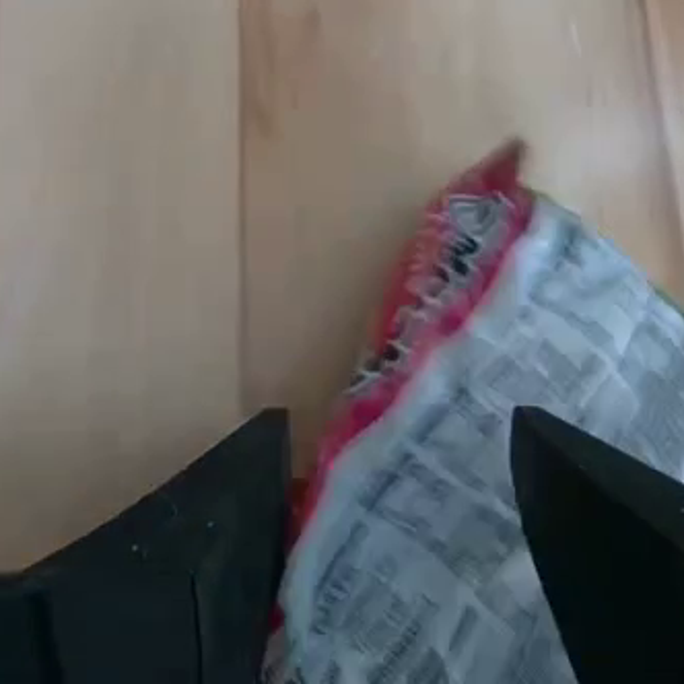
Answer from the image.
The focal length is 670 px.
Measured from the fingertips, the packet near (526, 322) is 3 cm away.
